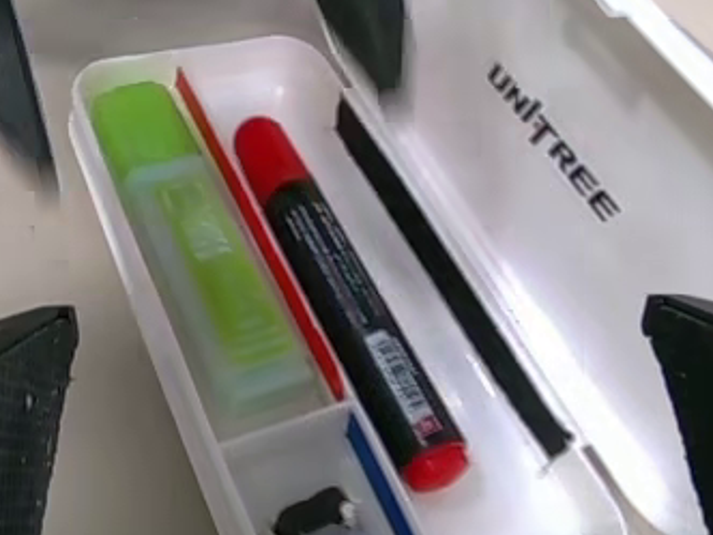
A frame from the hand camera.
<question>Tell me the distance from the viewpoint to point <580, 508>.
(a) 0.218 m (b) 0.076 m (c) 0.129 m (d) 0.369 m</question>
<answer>a</answer>
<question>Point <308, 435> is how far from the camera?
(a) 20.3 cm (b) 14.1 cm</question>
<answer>a</answer>
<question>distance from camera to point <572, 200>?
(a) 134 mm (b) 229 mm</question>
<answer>b</answer>
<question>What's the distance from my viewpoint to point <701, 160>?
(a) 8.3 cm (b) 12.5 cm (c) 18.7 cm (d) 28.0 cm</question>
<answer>c</answer>
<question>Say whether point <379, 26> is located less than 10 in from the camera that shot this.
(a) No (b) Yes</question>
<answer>b</answer>
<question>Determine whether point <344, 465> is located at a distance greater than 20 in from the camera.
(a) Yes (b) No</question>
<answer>b</answer>
